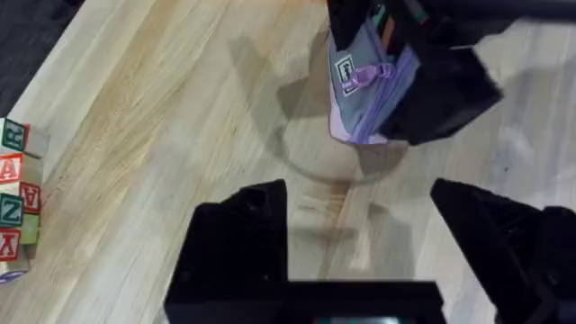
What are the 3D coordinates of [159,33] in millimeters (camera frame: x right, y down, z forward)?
(-159, -167, 416)

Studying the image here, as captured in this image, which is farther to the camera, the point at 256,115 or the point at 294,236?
the point at 256,115

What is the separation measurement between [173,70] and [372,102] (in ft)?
0.802

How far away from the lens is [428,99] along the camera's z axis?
208 mm

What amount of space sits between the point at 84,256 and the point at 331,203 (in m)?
0.269

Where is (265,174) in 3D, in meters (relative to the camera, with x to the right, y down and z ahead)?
(-0.022, 0.010, 0.367)

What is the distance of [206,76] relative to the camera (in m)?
0.400

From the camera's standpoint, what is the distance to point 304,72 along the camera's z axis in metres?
0.399

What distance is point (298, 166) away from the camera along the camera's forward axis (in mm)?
369

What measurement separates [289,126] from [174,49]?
0.178 meters

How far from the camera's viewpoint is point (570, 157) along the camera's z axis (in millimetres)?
368

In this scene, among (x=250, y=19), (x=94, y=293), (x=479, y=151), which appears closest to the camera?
(x=94, y=293)

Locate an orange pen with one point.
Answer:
(387, 32)

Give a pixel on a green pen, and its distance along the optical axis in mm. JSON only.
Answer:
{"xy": [377, 16], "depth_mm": 297}

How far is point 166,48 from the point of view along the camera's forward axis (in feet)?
1.348

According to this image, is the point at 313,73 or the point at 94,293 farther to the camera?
the point at 313,73

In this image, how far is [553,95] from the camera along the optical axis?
38.7 cm

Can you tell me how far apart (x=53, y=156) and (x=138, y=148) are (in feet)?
0.318

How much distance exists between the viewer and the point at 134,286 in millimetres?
338
